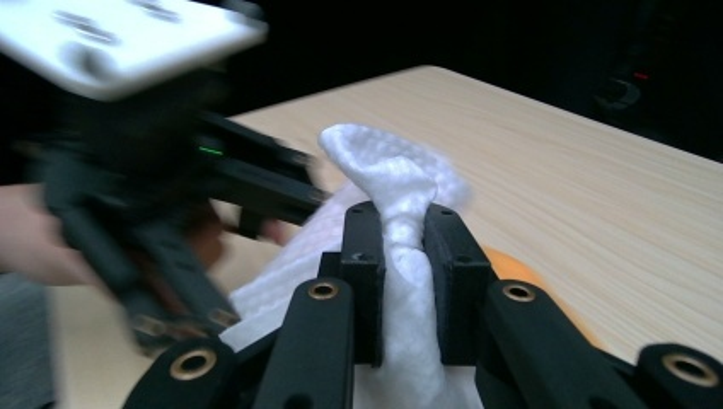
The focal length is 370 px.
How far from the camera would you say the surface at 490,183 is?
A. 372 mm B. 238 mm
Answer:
A
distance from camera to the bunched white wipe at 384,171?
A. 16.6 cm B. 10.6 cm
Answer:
B
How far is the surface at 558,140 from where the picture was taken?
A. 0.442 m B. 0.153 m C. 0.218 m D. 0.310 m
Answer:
A
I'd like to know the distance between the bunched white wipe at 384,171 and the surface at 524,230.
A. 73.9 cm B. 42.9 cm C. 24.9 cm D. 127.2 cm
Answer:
C
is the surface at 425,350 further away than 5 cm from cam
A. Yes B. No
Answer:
A
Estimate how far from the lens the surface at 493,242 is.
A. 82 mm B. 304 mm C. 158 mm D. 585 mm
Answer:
B
